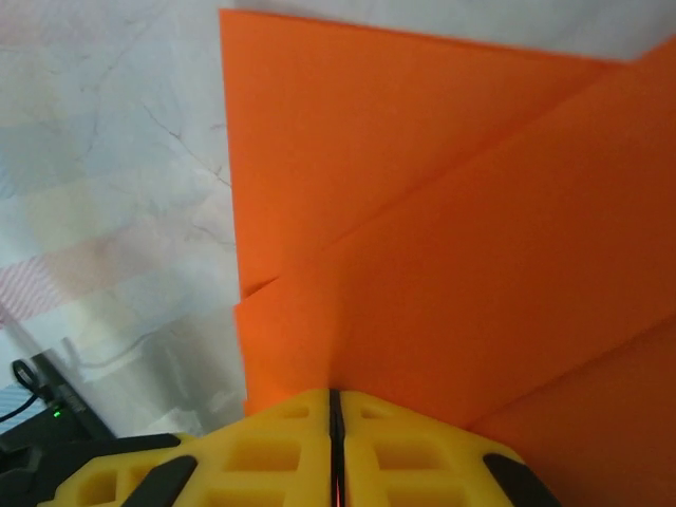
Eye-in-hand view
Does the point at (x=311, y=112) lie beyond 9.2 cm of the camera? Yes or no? no
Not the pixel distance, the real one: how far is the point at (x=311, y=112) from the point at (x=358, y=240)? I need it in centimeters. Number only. 2
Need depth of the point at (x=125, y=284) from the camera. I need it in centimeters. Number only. 16
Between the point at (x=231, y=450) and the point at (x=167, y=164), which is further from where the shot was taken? point at (x=167, y=164)
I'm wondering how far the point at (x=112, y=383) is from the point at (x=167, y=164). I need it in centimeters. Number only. 19
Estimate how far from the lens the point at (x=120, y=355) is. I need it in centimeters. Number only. 21
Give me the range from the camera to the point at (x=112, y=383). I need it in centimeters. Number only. 25
